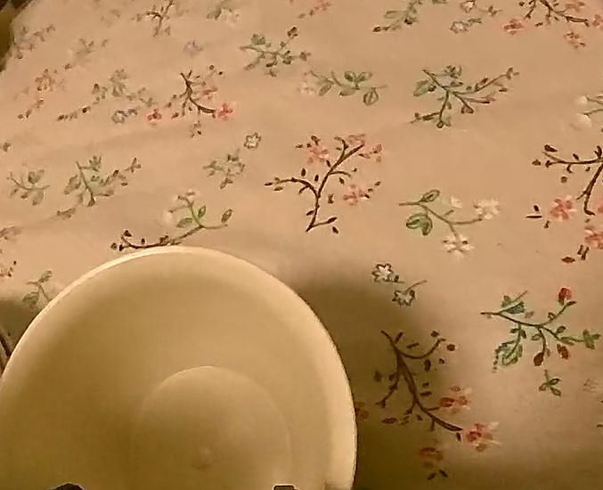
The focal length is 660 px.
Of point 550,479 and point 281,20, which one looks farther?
point 281,20

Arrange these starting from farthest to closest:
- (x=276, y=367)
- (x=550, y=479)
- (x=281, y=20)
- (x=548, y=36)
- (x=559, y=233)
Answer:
(x=281, y=20) > (x=548, y=36) > (x=559, y=233) > (x=550, y=479) > (x=276, y=367)

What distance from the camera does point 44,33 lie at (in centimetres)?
48.2

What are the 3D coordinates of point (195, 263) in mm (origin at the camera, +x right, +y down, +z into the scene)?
(-28, 5, 174)

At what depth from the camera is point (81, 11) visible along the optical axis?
0.48m

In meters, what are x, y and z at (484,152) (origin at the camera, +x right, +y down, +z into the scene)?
(0.081, -0.042, 0.286)

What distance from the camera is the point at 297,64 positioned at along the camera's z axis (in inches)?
14.19

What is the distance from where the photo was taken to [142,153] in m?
0.36

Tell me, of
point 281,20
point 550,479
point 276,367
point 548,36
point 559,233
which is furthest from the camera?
point 281,20

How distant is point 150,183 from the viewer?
1.143ft

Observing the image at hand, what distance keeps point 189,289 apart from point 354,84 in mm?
188

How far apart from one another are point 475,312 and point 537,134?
9.2cm

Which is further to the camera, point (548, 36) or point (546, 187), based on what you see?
point (548, 36)

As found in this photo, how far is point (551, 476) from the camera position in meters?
0.20

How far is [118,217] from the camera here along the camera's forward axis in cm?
33.9

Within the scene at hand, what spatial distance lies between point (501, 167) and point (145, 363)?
17.4 centimetres

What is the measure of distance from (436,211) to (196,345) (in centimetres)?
13.3

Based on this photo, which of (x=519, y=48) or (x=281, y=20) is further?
(x=281, y=20)

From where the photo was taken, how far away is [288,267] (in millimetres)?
289

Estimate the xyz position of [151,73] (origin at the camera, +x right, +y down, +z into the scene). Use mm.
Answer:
(-94, -110, 404)

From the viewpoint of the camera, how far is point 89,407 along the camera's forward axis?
0.19 m

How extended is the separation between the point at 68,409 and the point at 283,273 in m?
0.12

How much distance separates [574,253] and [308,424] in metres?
0.14
